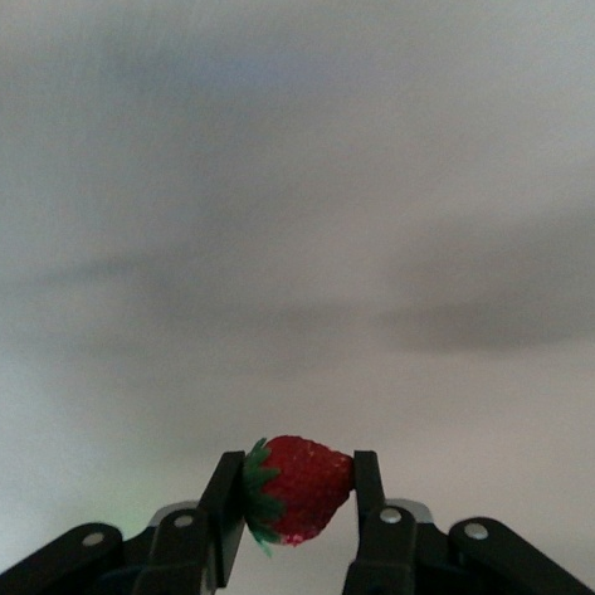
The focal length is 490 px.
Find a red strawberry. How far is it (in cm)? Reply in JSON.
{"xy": [298, 479], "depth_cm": 14.3}
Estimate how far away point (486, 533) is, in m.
0.105
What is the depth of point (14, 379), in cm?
28.6
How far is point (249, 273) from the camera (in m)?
0.211
